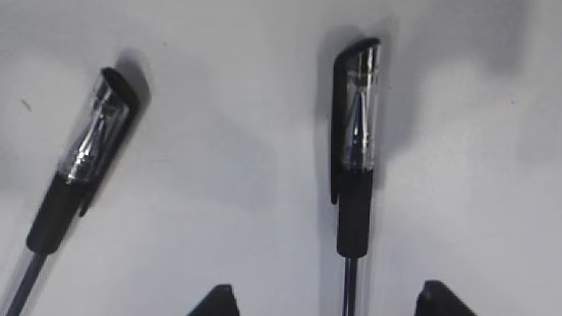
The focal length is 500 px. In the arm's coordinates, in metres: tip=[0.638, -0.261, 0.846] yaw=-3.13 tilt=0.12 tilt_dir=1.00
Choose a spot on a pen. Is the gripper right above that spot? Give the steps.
Pen: pixel (356, 68)
Going straight down, the gripper lands at: (330, 200)
Offset right in the image ≈ 0.006 m
Offset up in the image ≈ 0.043 m
Image right, in the arm's axes = (cos(yaw), sin(yaw)) = (cos(-3.13), sin(-3.13)) = (-1.000, -0.012)
Image up, in the arm's axes = (-sin(yaw), cos(yaw)) = (0.012, -1.000)
Move = offset right × image right + offset up × image up = 0.006 × (-1.000, -0.012) + 0.043 × (0.012, -1.000) = (-0.005, -0.043) m
Goal = tip + move = (0.638, -0.261) + (-0.005, -0.043) = (0.633, -0.304) m
Distance to move = √((-0.005)² + (-0.043)²) = 0.043 m
Lined up (within 0.02 m)? 0.043 ≥ 0.02, so no
